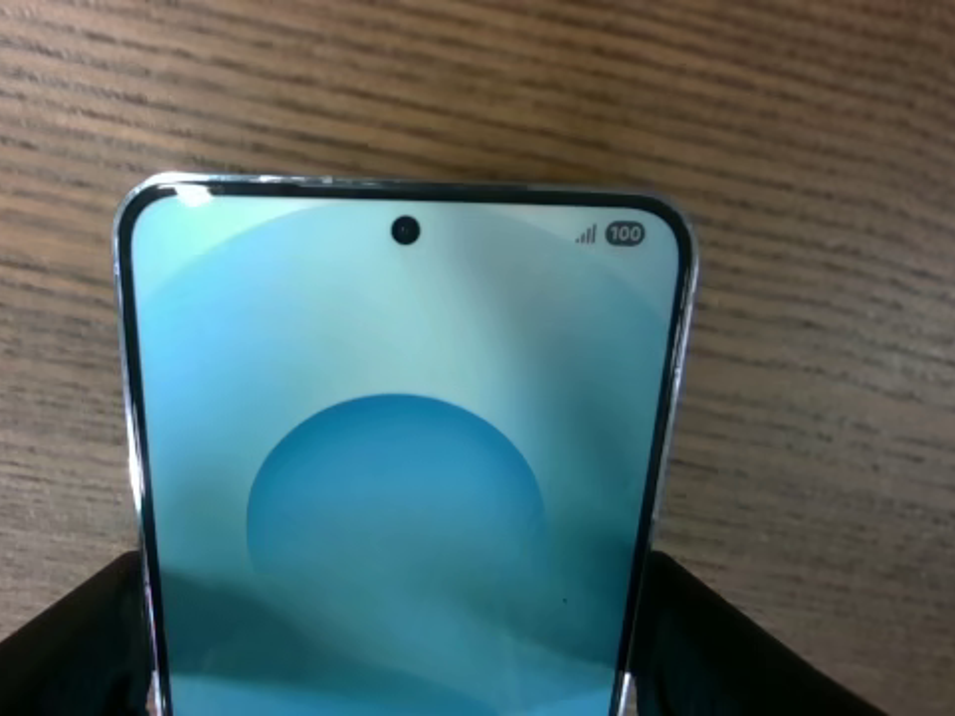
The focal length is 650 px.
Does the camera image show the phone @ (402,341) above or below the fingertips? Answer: above
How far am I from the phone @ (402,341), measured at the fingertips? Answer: 40 mm
